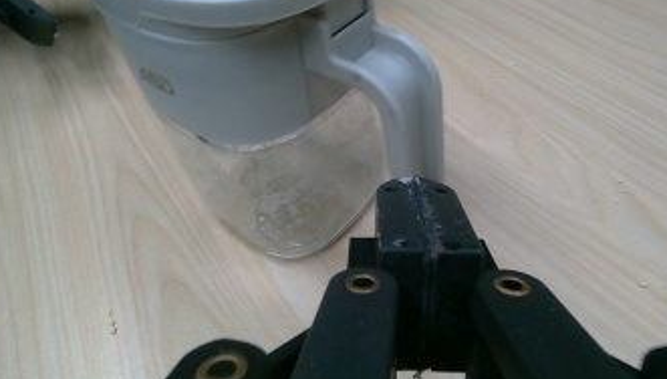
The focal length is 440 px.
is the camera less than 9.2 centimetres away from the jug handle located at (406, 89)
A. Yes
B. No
B
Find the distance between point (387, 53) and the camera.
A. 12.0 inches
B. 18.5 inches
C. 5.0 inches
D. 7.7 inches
C
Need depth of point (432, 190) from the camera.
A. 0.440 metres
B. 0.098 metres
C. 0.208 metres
B
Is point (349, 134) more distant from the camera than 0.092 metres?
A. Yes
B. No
A
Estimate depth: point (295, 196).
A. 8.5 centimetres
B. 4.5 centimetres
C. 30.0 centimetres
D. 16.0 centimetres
D
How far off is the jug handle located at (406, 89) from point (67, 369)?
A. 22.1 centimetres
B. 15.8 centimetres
B
